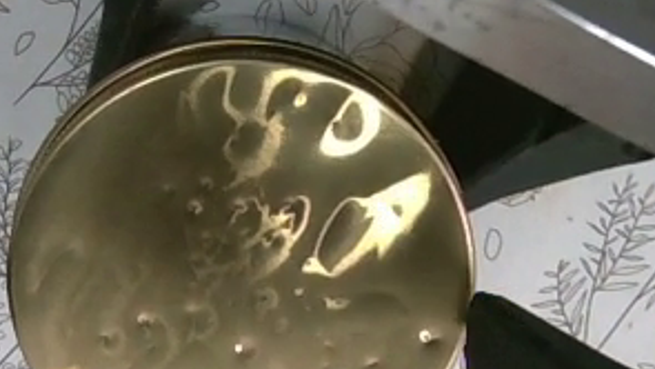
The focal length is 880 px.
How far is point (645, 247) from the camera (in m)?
0.23
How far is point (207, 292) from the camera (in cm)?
15.2
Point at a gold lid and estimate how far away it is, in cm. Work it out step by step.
Location: (243, 247)
Edge pixels: (12, 264), (471, 264)
Span in pixels = 471 − 12 = 459 px
True span ≈ 8.0 cm
Depth = focal length × true span ÷ span in pixels = 880 × 8.0 ÷ 459 = 15.3 cm
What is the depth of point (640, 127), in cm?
5.9
